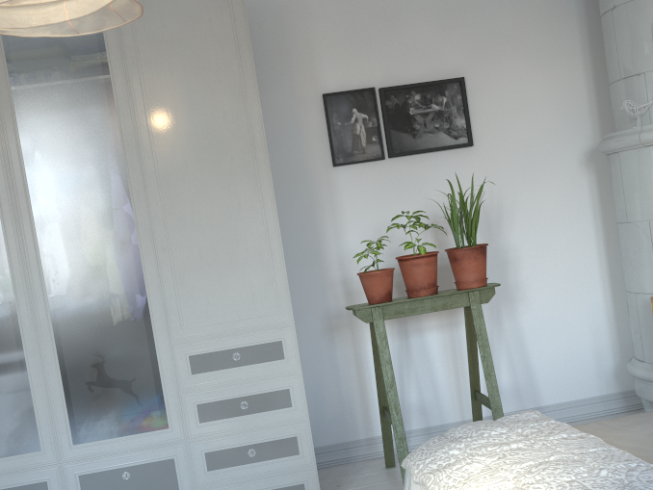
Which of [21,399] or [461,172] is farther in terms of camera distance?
[21,399]

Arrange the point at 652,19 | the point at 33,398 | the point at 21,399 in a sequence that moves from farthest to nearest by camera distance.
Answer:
the point at 21,399, the point at 652,19, the point at 33,398

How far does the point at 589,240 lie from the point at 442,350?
0.92m

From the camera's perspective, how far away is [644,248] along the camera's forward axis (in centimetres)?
368

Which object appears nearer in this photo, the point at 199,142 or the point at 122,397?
the point at 199,142

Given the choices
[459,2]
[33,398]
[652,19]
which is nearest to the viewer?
[33,398]

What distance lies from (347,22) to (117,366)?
2846 millimetres

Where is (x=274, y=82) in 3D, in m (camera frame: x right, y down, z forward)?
(-0.24, -0.76, 4.03)

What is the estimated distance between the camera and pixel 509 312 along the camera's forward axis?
4.17 metres

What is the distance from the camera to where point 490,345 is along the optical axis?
4.16 meters

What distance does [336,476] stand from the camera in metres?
3.84

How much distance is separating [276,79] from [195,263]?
46.3 inches

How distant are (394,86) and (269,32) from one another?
0.63 meters

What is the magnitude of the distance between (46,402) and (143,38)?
1411 millimetres

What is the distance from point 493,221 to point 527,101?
0.61m

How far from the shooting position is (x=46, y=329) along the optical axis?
3.19m

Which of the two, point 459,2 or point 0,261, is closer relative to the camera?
point 459,2

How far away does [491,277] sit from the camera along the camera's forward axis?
4.15 meters

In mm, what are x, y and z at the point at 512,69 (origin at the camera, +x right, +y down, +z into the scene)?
(902, -846, 4164)

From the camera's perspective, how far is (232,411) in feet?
10.7

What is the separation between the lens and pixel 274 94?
4027 millimetres

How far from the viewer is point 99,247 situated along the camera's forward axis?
5.54m

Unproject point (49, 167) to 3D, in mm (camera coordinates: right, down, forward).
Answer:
(-1863, -523, 5799)
